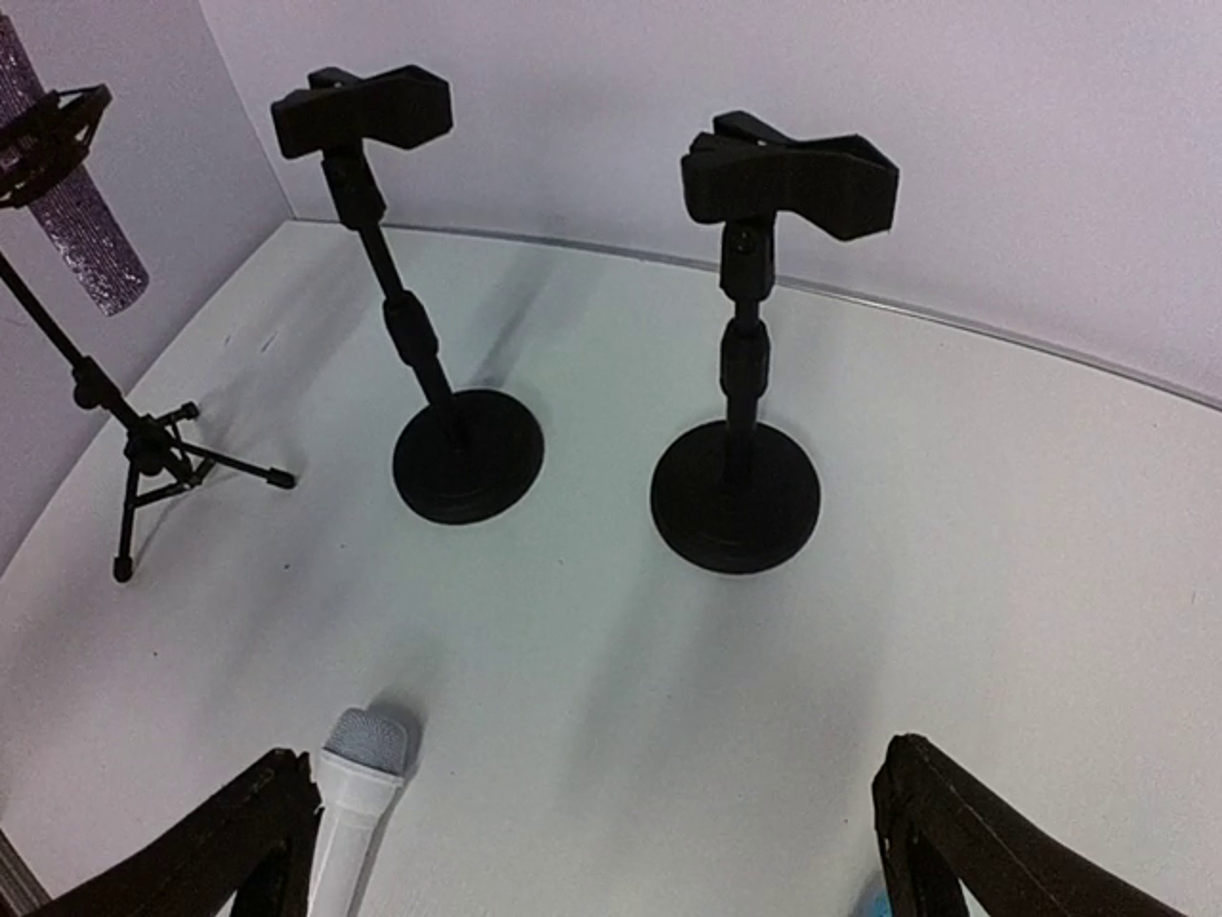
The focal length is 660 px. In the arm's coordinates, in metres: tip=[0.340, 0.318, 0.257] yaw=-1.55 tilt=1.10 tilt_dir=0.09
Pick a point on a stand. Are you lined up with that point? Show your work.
Stand: pixel (736, 495)
Where the gripper would land if it went straight down: (663, 852)
Gap right in the picture ≈ 0.056 m
Gap up in the picture ≈ 0.207 m
Picture right, in the arm's axes = (cos(yaw), sin(yaw)) = (cos(-1.55), sin(-1.55)) = (0.021, -1.000)
Picture up, in the arm's axes = (-sin(yaw), cos(yaw)) = (1.000, 0.021)
Move = gap right × picture right + gap up × picture up = 0.056 × (0.021, -1.000) + 0.207 × (1.000, 0.021) = (0.208, -0.052) m
Goal = tip + move = (0.340, 0.318) + (0.208, -0.052) = (0.548, 0.266) m
Distance to move = √(0.208² + (-0.052)²) = 0.214 m
Lined up (within 0.02 m)? 0.214 ≥ 0.02, so no
